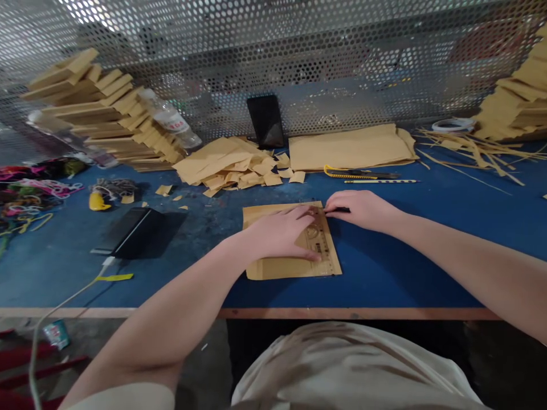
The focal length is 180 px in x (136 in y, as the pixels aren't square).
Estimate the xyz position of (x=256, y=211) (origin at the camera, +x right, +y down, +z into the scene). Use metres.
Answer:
(-0.034, 0.017, 0.377)

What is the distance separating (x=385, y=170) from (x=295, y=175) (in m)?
0.207

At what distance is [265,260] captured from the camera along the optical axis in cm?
31.8

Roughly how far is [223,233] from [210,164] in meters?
0.256

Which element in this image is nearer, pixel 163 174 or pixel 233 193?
pixel 233 193

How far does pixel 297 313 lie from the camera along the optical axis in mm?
256

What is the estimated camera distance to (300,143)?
1.727 ft

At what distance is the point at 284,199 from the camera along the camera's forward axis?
0.405 m

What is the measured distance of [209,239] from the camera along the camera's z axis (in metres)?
0.373

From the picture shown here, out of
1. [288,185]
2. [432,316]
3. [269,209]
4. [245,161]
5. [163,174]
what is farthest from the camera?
[163,174]

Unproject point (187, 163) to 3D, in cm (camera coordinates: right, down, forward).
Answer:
(-23.1, -14.7, 50.9)

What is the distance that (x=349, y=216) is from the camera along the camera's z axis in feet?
1.004

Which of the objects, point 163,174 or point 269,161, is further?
point 163,174

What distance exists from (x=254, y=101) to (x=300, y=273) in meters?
0.531

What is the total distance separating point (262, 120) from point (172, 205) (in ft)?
1.228

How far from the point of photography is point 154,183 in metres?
0.549

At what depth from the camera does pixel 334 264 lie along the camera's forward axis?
0.286 meters

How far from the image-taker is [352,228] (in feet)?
1.009

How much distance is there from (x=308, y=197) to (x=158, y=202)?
382 mm

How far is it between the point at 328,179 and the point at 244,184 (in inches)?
8.08

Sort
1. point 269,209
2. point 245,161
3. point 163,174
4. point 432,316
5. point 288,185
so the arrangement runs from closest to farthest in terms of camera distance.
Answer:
point 432,316
point 269,209
point 288,185
point 245,161
point 163,174

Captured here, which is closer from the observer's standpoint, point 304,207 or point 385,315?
point 385,315

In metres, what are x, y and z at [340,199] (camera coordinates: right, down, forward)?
(0.117, -0.012, 0.308)
